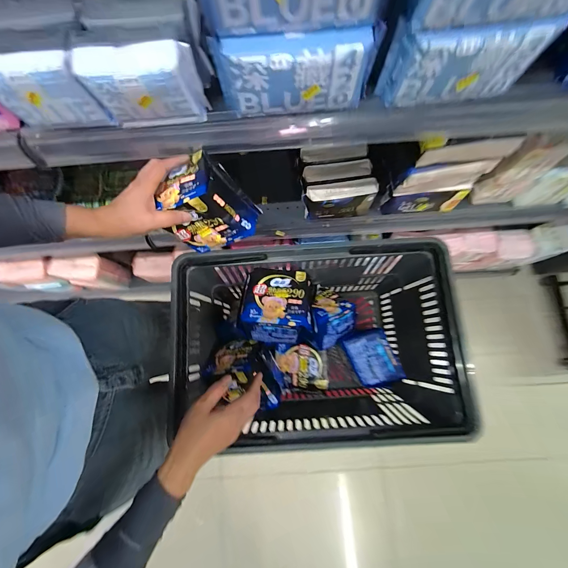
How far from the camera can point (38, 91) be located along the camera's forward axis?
0.306m

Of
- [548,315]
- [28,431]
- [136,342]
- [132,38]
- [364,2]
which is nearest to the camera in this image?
[28,431]

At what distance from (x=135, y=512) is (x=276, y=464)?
836 millimetres

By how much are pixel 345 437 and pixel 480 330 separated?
96.7 centimetres

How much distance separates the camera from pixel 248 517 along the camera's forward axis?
3.521ft

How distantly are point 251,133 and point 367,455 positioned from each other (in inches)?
41.59

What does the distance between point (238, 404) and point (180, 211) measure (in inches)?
10.70

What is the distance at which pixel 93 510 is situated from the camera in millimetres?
362

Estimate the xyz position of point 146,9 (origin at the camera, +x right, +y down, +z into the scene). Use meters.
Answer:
(-0.147, -0.294, 0.297)

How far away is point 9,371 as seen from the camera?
0.216 meters

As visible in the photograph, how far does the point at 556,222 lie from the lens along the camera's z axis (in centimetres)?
78.0

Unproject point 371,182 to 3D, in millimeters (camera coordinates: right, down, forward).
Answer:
(189, -220, 599)

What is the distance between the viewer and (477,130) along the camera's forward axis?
1.261 ft

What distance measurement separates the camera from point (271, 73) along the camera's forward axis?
0.298 meters

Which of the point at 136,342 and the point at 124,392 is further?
the point at 136,342

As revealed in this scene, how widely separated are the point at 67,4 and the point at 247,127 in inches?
8.63

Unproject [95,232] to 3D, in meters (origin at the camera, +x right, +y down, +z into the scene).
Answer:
(-0.244, -0.067, 0.360)

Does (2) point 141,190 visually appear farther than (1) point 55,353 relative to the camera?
Yes

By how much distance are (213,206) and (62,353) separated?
0.247m

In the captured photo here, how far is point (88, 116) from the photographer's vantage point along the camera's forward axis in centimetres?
34.7

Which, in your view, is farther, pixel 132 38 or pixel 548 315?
pixel 548 315

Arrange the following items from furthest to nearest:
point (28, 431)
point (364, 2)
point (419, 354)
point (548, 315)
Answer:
point (548, 315) > point (419, 354) > point (364, 2) > point (28, 431)

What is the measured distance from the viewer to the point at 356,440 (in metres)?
0.416
